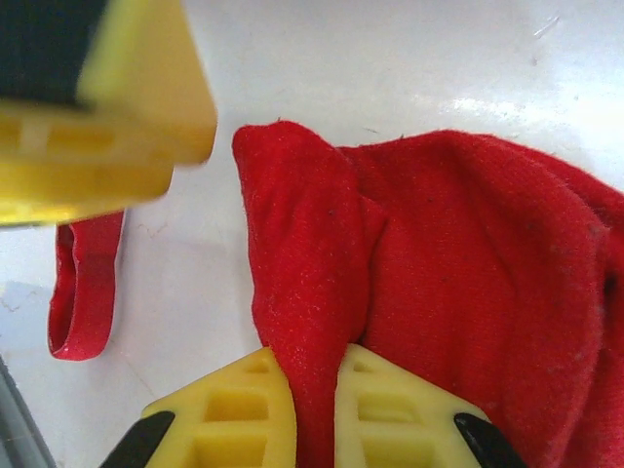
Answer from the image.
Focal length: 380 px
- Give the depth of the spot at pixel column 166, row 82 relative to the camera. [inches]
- 2.8in
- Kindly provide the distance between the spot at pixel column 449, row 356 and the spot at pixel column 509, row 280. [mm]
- 21mm
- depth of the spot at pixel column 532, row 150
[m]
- 0.085m
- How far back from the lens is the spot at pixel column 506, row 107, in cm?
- 9.1cm
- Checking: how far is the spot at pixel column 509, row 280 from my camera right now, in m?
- 0.079m
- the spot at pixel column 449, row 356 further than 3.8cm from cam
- Yes
